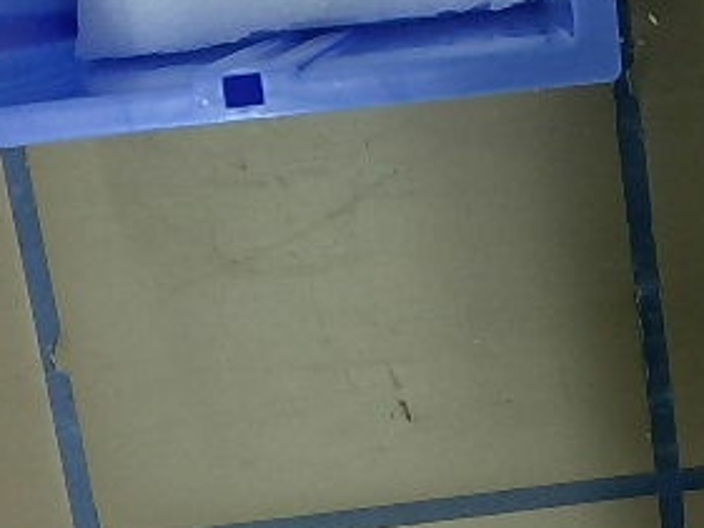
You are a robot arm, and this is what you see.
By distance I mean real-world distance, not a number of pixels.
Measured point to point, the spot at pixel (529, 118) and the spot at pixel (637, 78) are 4.4 cm apart.
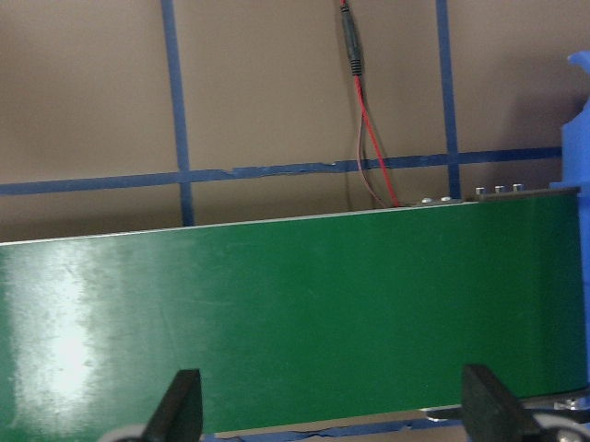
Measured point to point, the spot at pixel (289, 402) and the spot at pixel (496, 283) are 17.3 cm apart.
